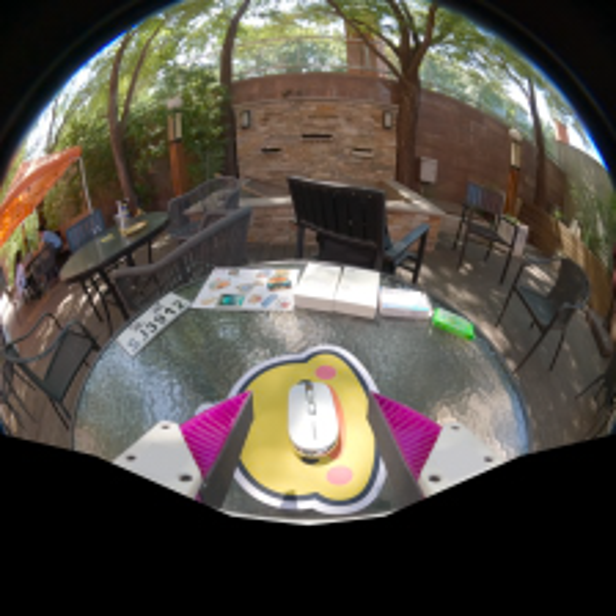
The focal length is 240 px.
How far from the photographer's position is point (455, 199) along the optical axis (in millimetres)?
3733

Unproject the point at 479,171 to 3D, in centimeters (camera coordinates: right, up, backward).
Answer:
(343.4, 271.0, -324.6)

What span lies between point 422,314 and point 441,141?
4.574 m

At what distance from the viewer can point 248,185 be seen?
341.7cm

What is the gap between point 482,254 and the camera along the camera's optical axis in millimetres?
2396

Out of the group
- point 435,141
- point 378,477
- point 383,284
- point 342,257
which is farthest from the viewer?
point 435,141

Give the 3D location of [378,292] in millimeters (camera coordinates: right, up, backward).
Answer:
(132, 27, -445)

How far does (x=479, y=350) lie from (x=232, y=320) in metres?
0.457

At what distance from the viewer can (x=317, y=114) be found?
283.2cm

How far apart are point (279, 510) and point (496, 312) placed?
6.883 feet

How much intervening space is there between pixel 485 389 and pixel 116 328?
6.979 ft

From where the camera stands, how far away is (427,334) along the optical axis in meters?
0.390

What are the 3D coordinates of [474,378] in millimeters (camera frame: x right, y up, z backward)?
(266, -114, -305)

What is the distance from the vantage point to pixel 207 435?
9.9 centimetres

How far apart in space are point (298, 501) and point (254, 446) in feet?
0.284

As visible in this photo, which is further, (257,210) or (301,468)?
(257,210)

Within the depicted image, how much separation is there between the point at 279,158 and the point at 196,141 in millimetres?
1381

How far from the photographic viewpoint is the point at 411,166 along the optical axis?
10.636ft

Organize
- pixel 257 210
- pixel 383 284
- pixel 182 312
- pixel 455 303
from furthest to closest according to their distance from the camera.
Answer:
pixel 257 210 > pixel 455 303 > pixel 383 284 > pixel 182 312

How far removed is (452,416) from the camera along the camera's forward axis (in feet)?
0.854

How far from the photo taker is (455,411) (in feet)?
0.872

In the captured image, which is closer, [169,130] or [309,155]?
[169,130]

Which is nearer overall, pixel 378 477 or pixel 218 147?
pixel 378 477
